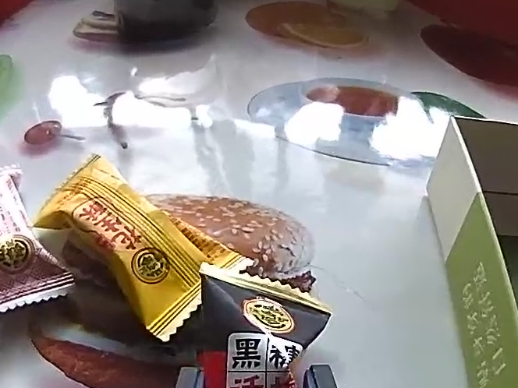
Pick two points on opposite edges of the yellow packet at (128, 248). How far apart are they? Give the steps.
Physical size ≈ 2.5 cm
Opposite edges: (108, 270), (163, 212)
Size in pixels = sqrt((163 - 108)^2 + (270 - 212)^2) = 80 px
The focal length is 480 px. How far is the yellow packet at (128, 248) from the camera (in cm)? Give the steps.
Depth = focal length * physical size / size in pixels = 480 * 2.5 / 80 = 15.0 cm
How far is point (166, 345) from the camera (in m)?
0.144
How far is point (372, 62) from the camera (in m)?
0.247
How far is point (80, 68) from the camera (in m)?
0.248
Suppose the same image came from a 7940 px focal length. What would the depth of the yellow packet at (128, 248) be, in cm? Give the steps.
Depth = focal length * physical size / size in pixels = 7940 * 2.5 / 80 = 248.1 cm
